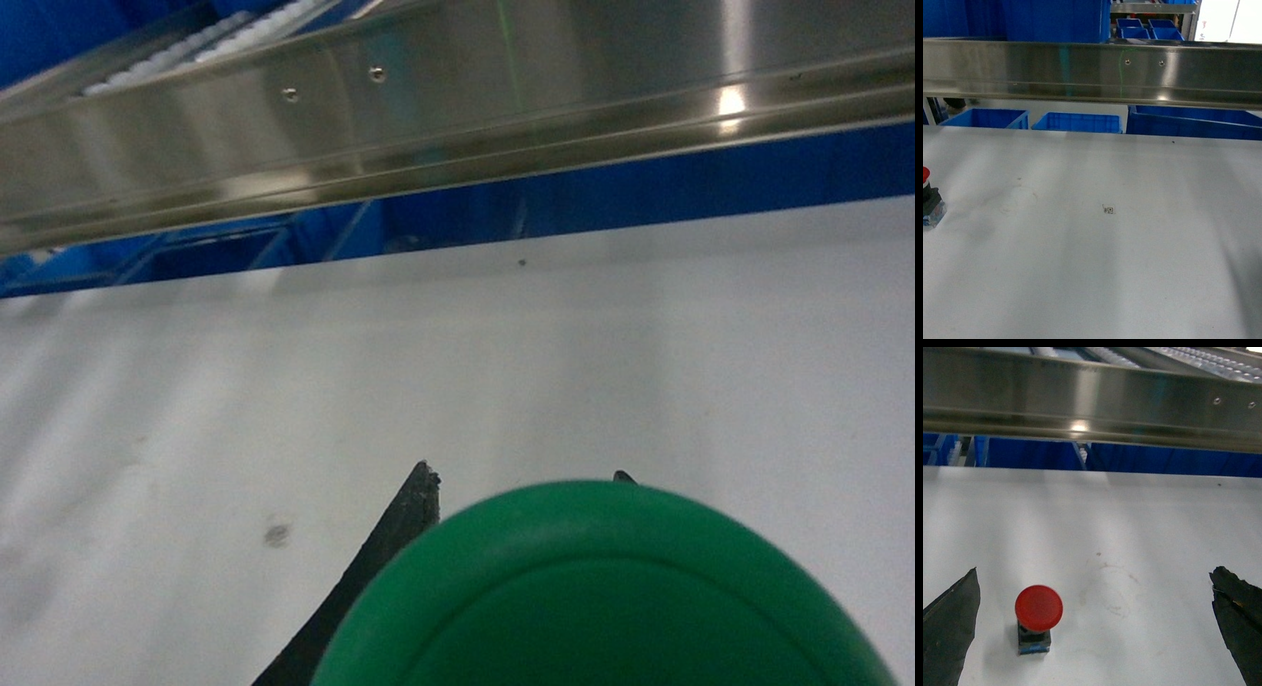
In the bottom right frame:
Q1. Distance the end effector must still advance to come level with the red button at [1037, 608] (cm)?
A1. approx. 8.4 centimetres

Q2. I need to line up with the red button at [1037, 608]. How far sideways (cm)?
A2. 3.2 centimetres left

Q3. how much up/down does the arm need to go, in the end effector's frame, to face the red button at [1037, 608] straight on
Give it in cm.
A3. 10.2 centimetres down

